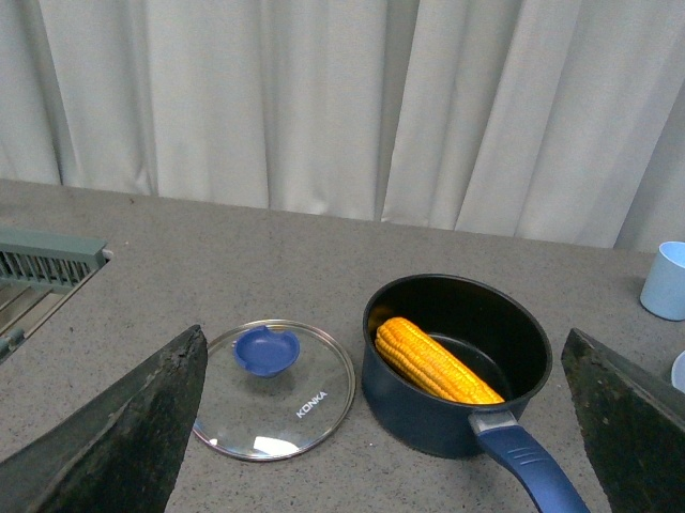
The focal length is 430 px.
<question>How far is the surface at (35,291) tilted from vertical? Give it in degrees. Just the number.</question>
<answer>88</answer>
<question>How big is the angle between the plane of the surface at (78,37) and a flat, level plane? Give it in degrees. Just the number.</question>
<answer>90</answer>
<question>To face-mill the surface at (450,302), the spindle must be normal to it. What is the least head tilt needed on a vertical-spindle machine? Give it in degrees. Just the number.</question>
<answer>89</answer>
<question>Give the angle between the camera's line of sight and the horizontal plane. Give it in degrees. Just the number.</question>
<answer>34</answer>
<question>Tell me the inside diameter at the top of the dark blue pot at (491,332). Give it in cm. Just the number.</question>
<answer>15.8</answer>
